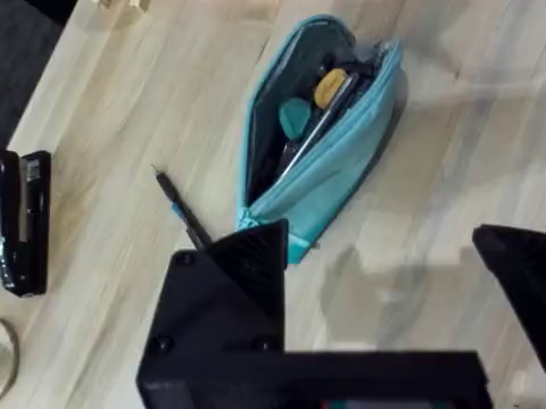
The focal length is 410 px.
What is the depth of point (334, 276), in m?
0.394
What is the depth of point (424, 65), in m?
0.410
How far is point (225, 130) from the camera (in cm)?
46.8
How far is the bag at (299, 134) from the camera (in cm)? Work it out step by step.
Actual span: about 11.8 cm
Opposite edges: (247, 116), (372, 161)
Span in the image = sqrt((372 - 247)^2 + (161 - 116)^2) = 133 px
Depth = focal length * actual span / span in the image = 410 * 11.8 / 133 = 36.4 cm
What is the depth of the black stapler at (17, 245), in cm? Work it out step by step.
Actual span: about 16.8 cm
Opposite edges: (16, 294), (19, 157)
Span in the image = sqrt((19 - 16)^2 + (294 - 157)^2) = 137 px
Depth = focal length * actual span / span in the image = 410 * 16.8 / 137 = 50.3 cm
